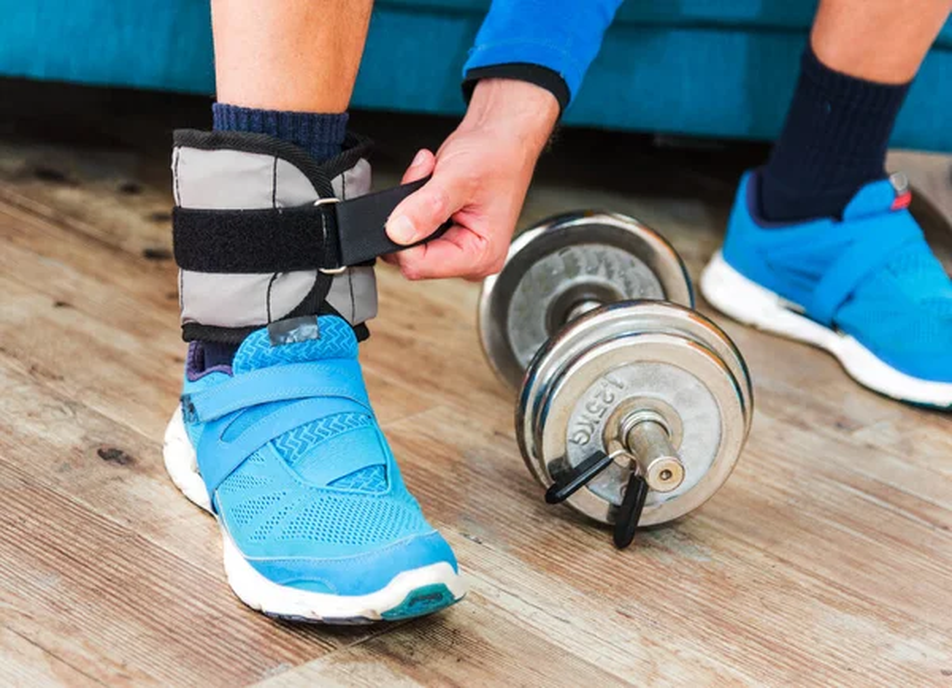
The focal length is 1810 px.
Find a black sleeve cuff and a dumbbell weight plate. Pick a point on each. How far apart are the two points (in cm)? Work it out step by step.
Black sleeve cuff: at (521, 75), depth ≈ 128.2 cm
Dumbbell weight plate: at (625, 386), depth ≈ 114.9 cm
Offset across the image ≈ 22.6 cm
Depth offset = 128.2 - 114.9 = 13.3 cm
Total distance = √(offset across the image² + depth offset²) = √(22.6² + 13.3²) = 26.2 cm
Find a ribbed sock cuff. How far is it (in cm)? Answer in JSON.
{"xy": [829, 143], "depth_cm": 152.0}
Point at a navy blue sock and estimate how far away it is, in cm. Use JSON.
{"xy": [283, 129], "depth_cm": 110.6}
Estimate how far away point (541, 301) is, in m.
1.337
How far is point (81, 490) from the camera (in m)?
1.164
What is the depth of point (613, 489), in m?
1.181
